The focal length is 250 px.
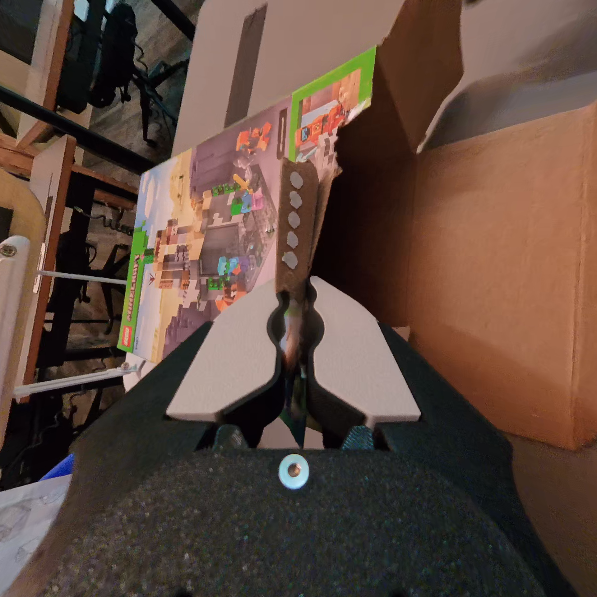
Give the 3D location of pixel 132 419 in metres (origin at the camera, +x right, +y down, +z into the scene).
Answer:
(-0.040, 0.030, 0.061)

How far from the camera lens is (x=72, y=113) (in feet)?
10.305

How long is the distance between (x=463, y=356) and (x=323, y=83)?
187 mm

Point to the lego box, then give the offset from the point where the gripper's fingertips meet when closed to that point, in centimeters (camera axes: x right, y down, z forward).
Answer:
(206, 239), offset (-6.8, -3.5, 4.5)

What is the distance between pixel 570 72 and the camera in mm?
149

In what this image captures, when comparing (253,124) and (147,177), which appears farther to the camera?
(147,177)

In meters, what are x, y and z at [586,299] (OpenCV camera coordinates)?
(0.156, 0.001, 0.136)

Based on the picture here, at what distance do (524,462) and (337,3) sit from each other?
42.3 cm

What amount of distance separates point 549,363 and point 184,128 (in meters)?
0.536

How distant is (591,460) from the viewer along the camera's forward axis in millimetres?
129

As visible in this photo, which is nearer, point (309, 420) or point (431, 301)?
point (309, 420)

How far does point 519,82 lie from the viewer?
163 millimetres

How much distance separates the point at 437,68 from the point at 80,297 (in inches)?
93.90

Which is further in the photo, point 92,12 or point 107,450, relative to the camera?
point 92,12

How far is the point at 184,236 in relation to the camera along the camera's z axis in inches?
8.13

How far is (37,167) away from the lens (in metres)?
1.406

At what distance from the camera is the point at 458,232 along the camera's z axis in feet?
0.571

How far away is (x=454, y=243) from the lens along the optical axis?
17.5cm
